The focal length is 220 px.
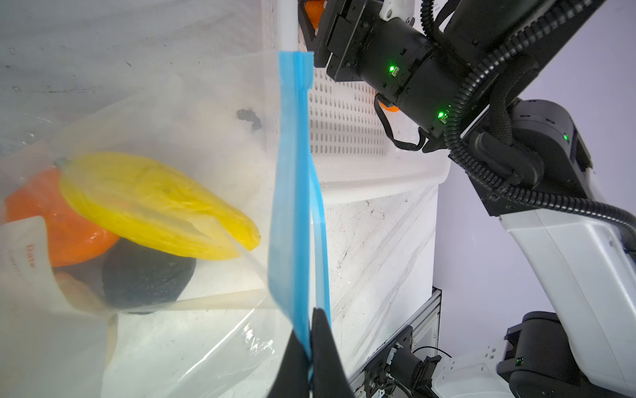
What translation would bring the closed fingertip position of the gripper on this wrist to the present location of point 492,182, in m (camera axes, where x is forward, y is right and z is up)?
(0.073, 0.136, 0.060)

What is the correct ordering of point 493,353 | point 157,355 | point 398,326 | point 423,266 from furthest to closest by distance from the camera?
point 423,266
point 398,326
point 493,353
point 157,355

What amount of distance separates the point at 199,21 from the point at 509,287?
849mm

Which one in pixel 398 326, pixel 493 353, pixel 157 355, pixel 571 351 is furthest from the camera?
pixel 398 326

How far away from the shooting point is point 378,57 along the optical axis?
0.20 m

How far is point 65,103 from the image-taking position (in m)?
0.16

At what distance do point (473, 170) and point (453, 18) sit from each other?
10.6cm

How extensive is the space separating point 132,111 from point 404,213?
1.662 feet

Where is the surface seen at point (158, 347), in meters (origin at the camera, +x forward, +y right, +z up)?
(0.215, -0.148, -0.137)

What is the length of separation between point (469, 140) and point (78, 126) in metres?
0.29

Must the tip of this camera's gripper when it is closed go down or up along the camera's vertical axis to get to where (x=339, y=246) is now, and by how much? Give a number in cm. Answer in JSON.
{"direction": "down", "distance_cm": 3.0}

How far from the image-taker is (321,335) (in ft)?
0.25

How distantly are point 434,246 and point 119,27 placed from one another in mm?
836

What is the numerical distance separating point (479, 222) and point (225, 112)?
710mm

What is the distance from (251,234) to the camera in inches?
7.25

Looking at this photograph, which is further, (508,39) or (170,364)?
(170,364)

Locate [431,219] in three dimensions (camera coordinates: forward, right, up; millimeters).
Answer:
(637, 339, -64)

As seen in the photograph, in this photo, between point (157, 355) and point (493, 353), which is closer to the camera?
point (157, 355)

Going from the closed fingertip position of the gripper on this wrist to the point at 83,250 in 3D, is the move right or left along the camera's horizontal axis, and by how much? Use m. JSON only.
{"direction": "left", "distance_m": 0.150}

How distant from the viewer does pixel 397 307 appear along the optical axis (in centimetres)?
54.4

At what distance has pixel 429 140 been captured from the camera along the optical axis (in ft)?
0.69

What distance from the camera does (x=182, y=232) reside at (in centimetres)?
15.1

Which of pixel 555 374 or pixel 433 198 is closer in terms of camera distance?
pixel 555 374

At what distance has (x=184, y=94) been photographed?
8.28 inches

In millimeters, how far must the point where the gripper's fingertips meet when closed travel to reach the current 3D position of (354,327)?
394

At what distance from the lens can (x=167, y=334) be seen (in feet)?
0.72

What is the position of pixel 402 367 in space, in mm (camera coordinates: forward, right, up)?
(492, 199, -353)
